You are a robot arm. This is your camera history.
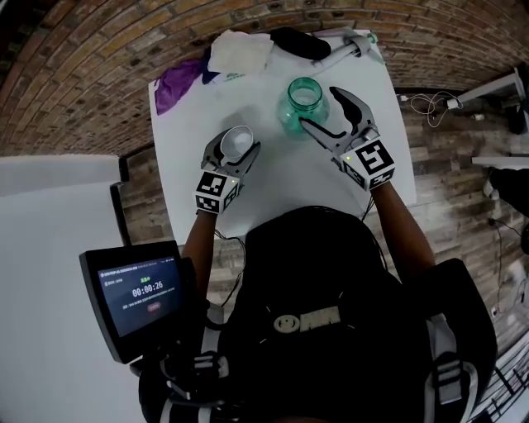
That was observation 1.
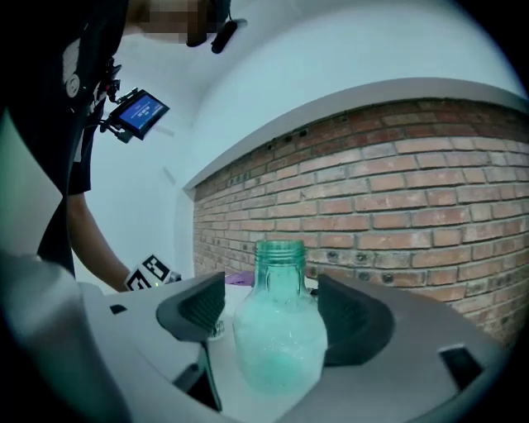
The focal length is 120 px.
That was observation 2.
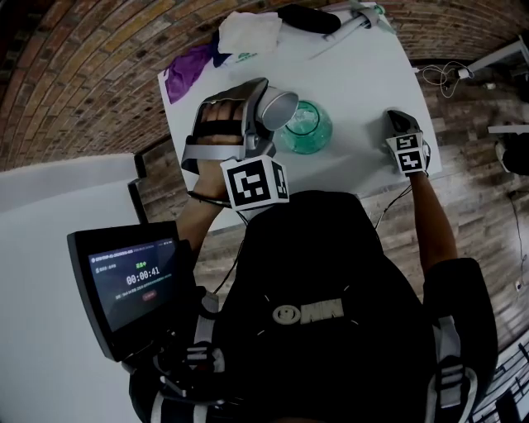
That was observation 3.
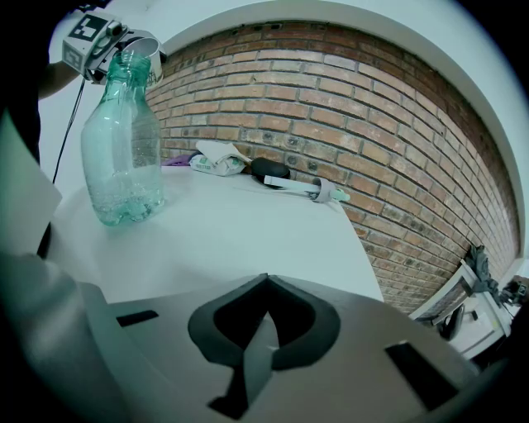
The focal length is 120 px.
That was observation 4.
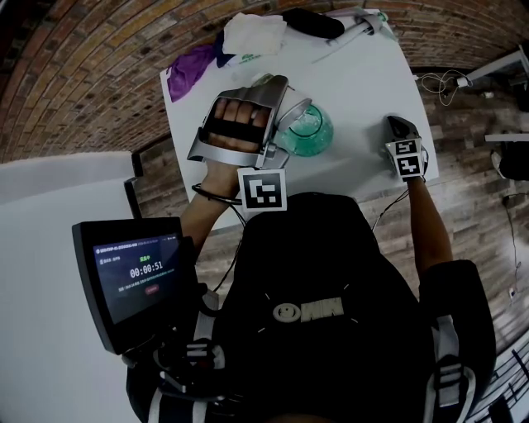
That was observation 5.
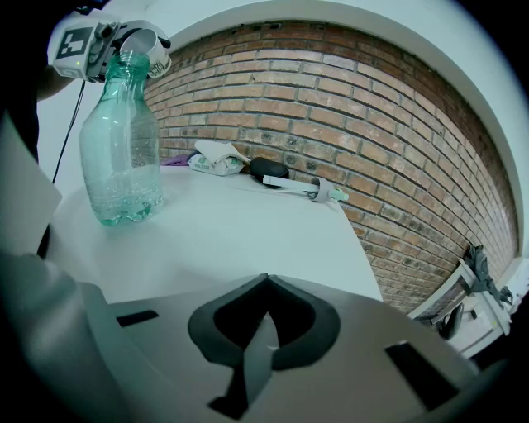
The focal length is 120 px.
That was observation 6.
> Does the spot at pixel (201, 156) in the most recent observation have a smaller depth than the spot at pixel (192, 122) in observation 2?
yes
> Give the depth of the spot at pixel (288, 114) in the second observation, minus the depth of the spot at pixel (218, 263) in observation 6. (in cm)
27.0 cm
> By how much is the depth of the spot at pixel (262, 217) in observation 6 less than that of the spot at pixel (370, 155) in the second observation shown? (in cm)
11.0 cm
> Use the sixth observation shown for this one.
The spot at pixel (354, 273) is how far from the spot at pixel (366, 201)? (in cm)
38.3 cm
